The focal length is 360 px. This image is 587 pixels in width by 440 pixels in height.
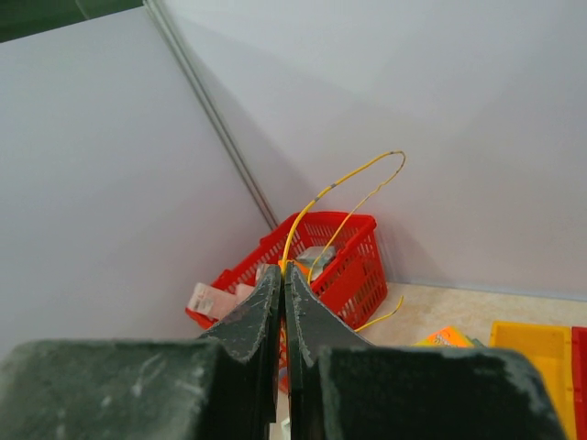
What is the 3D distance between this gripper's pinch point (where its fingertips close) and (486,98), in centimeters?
63.3

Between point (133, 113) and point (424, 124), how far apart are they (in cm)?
69.2

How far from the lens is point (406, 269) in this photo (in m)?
0.99

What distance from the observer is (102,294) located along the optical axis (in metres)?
0.84

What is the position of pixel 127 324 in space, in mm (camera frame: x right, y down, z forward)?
(-406, 250, 877)

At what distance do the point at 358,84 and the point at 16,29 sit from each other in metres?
2.52

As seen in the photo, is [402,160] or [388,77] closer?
[388,77]

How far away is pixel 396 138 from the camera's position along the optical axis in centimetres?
77.4

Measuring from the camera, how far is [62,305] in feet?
2.56

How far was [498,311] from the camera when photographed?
788 millimetres

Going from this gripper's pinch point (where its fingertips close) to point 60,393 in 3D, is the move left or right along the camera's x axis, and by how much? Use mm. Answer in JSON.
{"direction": "left", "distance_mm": 16}

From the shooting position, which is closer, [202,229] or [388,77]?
[388,77]

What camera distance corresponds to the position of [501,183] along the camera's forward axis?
698 mm

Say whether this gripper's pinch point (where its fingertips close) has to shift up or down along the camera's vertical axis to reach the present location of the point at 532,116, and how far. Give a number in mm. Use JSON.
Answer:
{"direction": "up", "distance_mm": 199}

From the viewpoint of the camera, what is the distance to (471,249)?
82.8 centimetres

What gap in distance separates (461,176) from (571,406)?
1.404 feet

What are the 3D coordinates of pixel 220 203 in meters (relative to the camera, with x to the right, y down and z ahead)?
(-0.217, -0.060, 1.073)

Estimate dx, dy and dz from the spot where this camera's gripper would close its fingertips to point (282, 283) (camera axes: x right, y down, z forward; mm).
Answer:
(0, 0, -28)

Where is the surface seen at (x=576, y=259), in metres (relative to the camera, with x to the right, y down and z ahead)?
(0.557, 0.073, 0.699)

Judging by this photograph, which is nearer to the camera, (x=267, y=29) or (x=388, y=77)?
(x=388, y=77)

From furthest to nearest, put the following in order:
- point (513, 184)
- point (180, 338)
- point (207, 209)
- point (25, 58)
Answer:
point (207, 209) → point (180, 338) → point (25, 58) → point (513, 184)

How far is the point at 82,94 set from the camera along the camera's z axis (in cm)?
81.6

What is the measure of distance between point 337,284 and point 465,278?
334 millimetres

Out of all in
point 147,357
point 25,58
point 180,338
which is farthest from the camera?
point 180,338

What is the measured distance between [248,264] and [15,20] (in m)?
2.41

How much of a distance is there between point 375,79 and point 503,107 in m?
0.24

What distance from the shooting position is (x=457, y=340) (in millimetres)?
692
